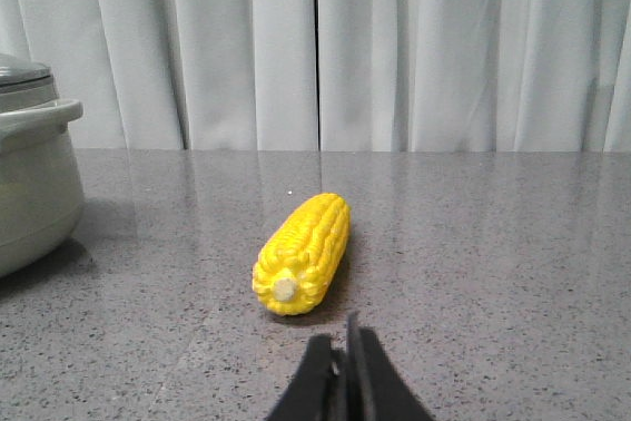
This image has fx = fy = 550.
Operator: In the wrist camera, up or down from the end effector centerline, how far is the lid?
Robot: Up by 34 millimeters
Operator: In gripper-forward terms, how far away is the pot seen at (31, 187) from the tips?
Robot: 269 millimeters
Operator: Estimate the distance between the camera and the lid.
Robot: 371 millimeters
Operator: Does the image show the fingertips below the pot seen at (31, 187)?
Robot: Yes
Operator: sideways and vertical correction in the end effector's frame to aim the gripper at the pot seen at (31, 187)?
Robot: Left by 215 millimeters, down by 40 millimeters
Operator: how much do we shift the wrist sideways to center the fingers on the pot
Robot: Left by 215 millimeters
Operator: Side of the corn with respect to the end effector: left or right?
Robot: Left
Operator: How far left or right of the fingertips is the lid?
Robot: Left by 221 millimeters
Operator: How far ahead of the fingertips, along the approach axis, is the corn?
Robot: 196 millimeters
